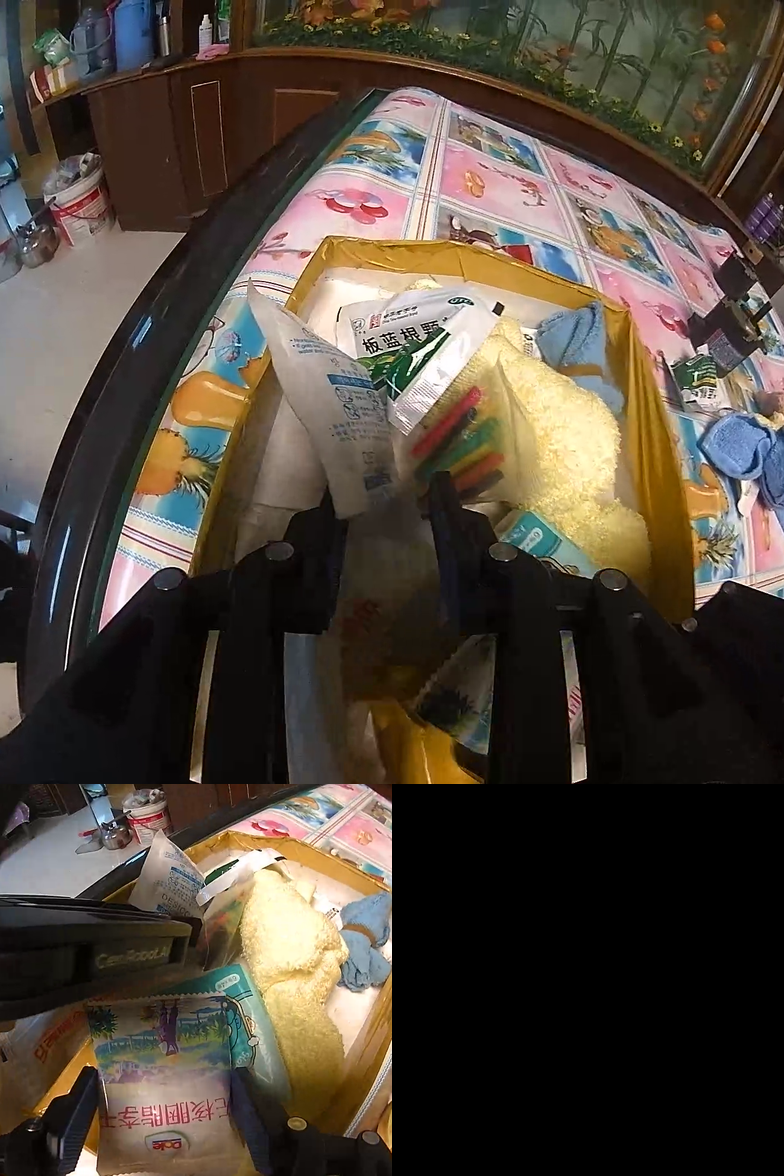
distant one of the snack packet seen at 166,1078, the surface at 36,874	the surface at 36,874
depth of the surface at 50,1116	72 mm
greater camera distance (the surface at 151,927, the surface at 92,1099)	the surface at 92,1099
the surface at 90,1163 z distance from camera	116 mm
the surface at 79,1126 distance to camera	78 mm
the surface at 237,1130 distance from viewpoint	106 mm
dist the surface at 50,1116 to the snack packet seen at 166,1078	52 mm
